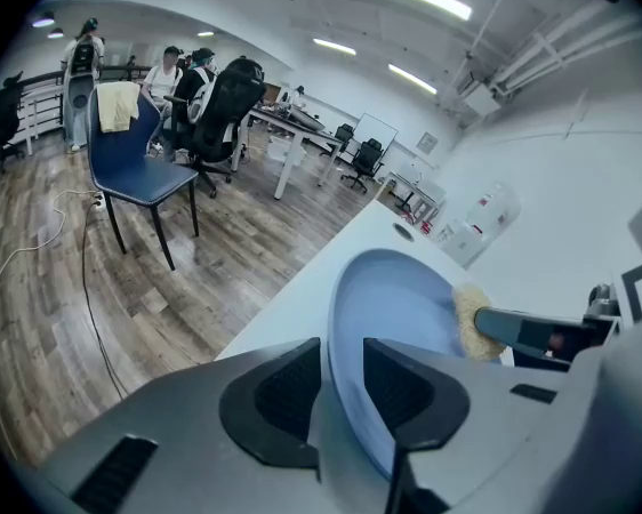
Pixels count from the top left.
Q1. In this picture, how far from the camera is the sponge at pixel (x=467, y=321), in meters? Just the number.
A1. 0.137

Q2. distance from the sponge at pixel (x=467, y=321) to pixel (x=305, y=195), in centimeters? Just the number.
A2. 224.0

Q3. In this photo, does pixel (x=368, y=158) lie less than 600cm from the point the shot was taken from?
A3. yes

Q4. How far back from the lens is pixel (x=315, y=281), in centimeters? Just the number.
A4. 17.9

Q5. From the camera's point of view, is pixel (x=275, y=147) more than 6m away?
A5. no

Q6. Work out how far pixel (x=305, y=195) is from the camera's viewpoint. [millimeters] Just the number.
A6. 2174

